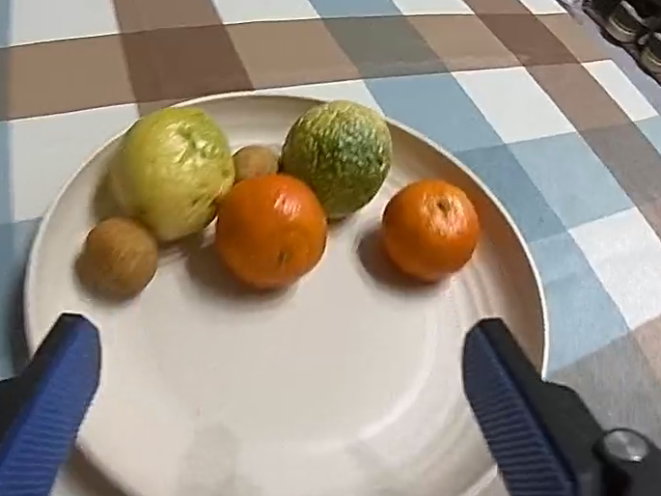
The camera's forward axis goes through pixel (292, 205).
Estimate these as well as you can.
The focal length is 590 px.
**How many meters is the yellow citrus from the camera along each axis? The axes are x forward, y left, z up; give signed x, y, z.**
(0.210, 0.039, -0.006)

